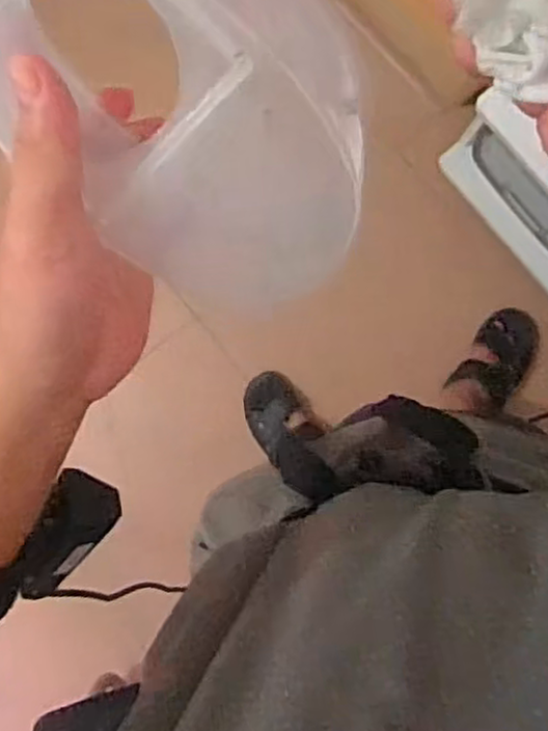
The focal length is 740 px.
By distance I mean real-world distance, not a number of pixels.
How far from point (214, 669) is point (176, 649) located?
0.041 meters

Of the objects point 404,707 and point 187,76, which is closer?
point 187,76

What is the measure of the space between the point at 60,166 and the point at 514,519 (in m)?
0.346

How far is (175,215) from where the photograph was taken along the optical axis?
25.9cm

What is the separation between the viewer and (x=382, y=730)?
311 millimetres

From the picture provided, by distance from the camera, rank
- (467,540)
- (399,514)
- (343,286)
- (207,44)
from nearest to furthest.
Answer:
1. (207,44)
2. (467,540)
3. (399,514)
4. (343,286)

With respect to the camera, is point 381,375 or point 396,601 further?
point 381,375

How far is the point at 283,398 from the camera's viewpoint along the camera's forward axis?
1.400m

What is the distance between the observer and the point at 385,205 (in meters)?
1.543

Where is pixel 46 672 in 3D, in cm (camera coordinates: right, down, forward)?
(-46.6, 62.3, 151.4)

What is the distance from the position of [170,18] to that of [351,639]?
0.288 metres

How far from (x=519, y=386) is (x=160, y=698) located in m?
1.157

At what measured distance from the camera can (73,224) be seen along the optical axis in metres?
0.243

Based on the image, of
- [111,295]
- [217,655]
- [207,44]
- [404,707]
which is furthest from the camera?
[217,655]

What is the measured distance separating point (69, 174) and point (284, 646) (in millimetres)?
255

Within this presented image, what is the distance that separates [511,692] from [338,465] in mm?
252

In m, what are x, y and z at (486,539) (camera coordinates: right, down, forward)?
(0.120, 0.098, 0.436)

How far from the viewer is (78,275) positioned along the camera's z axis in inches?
9.84

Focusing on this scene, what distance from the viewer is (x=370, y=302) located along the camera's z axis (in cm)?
166.1

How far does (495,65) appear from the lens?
26.0cm

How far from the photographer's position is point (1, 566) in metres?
0.313

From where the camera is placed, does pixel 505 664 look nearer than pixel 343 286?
Yes

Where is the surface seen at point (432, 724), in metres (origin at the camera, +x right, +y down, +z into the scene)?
(0.063, 0.143, 0.309)
